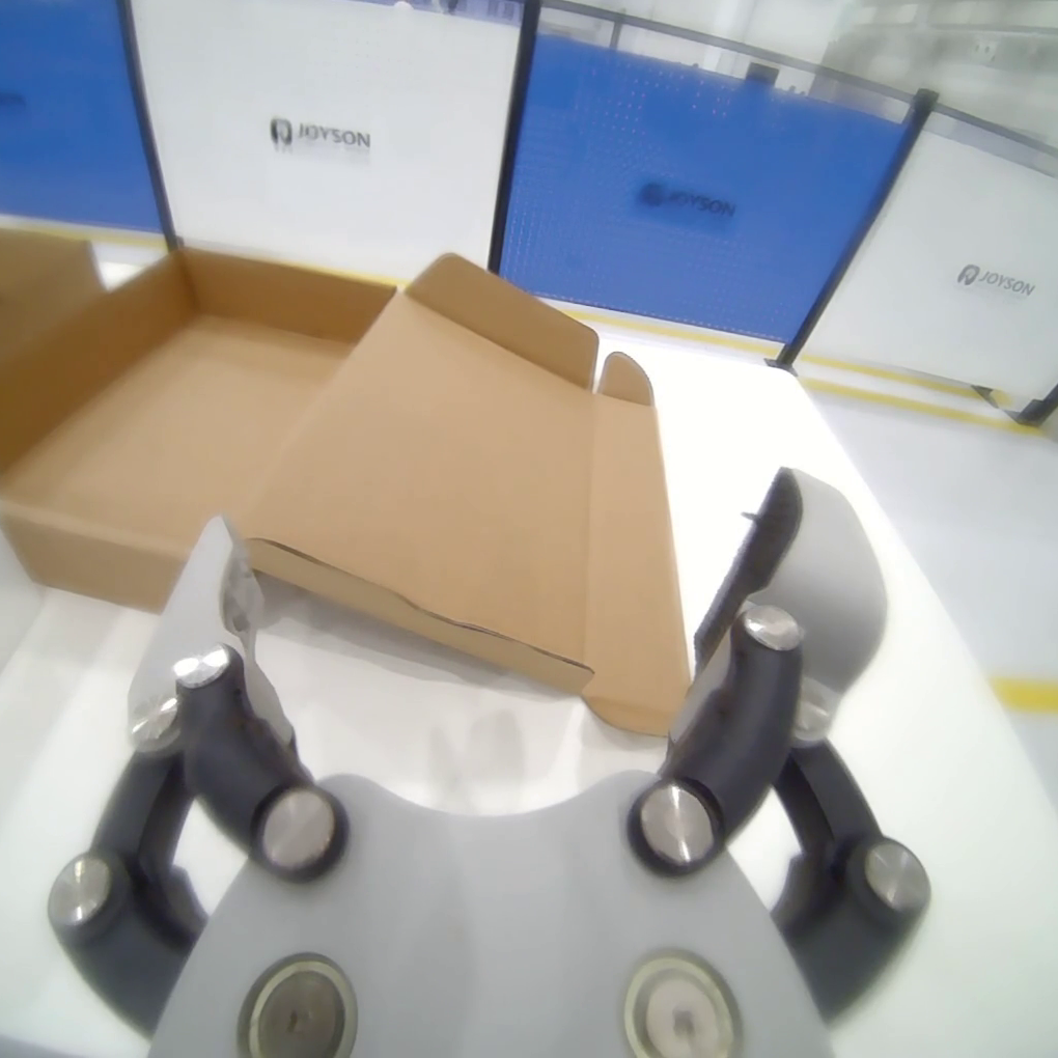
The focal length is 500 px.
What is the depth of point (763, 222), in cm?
204.8
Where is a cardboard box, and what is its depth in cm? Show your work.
Location: (437, 470)
Opposite edges: (9, 361), (669, 524)
Span in the image = sqrt((669 - 9)^2 + (524 - 361)^2) = 680 px
Real span: about 48.1 cm
Distance from the camera = focal length * real span / span in the image = 500 * 48.1 / 680 = 35.4 cm
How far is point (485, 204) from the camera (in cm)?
209.7
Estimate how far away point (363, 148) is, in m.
1.98
